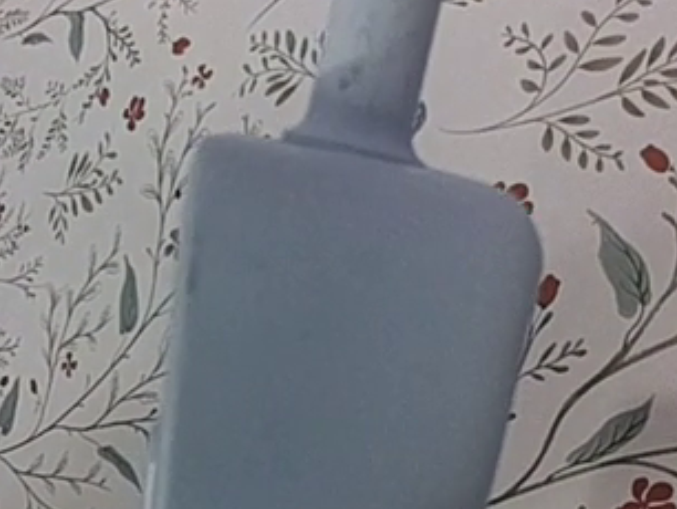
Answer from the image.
quick q: pixel (167, 91) under 58cm from the cam?
Options: Yes | No
Yes
Pixel (18, 266) or pixel (120, 242), farther from camera?
Options: pixel (120, 242) | pixel (18, 266)
pixel (18, 266)
Compared with pixel (452, 100), is pixel (264, 27) closer to the camera?
Options: Yes | No
No
For this image, is pixel (122, 151) less than 10cm away from the camera?
Options: No | Yes
No
